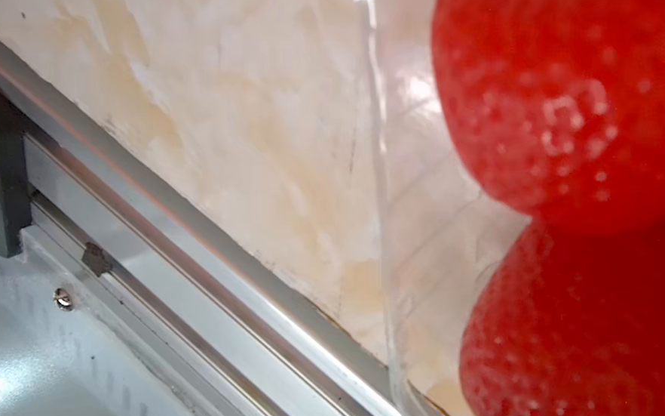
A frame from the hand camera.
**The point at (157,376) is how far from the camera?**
It's roughly 21.4 cm from the lens.

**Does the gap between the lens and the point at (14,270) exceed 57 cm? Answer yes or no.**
No

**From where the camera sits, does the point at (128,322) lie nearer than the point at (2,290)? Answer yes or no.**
Yes

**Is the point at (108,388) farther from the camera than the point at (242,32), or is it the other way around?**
The more distant is the point at (108,388).

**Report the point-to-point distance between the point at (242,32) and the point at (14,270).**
Close to 18.9 cm.

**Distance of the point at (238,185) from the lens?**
The camera is 14.9 cm from the point at (238,185).

